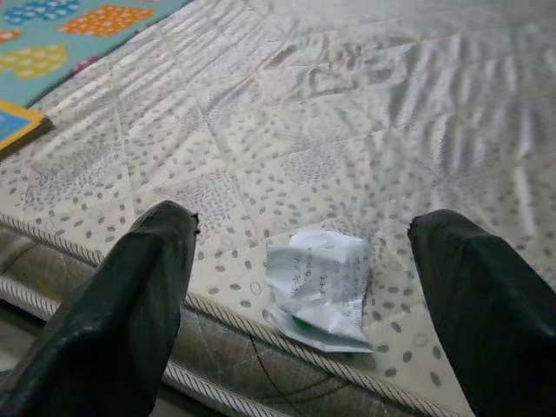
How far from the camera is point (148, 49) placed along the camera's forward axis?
0.57m

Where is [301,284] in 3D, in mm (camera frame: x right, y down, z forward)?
(18, 54, 250)

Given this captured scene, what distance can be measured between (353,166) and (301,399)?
0.22m

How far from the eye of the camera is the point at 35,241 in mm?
323

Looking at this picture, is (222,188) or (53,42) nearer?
(222,188)

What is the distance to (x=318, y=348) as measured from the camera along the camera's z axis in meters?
0.24

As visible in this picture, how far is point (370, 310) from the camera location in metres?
0.26

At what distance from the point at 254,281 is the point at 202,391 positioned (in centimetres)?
10.0

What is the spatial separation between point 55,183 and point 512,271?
0.41 meters

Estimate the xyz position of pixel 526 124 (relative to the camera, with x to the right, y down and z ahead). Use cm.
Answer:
(29.5, -9.8, 41.3)

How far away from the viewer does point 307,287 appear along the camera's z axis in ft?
0.78

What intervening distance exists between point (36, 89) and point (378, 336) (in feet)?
1.78

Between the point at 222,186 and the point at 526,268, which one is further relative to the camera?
the point at 222,186

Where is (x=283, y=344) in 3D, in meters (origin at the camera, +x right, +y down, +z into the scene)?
(0.006, 0.096, 0.249)

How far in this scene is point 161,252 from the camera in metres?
0.07

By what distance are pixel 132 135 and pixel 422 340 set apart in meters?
0.37

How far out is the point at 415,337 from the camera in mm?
249

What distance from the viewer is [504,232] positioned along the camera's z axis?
0.31m

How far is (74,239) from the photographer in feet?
1.05

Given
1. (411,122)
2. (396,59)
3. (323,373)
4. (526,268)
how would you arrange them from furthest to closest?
(396,59)
(411,122)
(323,373)
(526,268)

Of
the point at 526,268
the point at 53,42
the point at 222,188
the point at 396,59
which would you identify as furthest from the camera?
the point at 53,42

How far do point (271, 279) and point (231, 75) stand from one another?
0.35 meters

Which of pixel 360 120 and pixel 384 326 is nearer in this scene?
pixel 384 326
